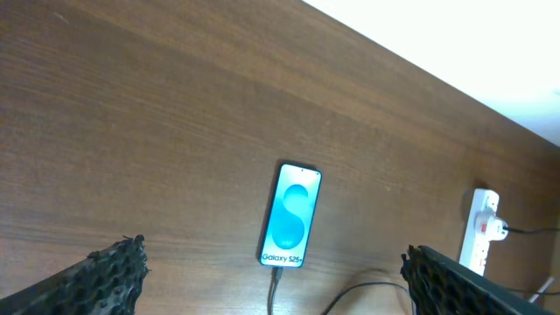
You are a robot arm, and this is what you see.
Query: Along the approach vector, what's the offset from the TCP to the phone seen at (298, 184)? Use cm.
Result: 31.2
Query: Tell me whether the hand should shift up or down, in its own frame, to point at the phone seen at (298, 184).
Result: down
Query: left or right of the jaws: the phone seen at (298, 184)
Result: right
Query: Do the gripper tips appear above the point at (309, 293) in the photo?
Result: yes
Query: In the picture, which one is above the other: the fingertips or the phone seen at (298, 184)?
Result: the phone seen at (298, 184)
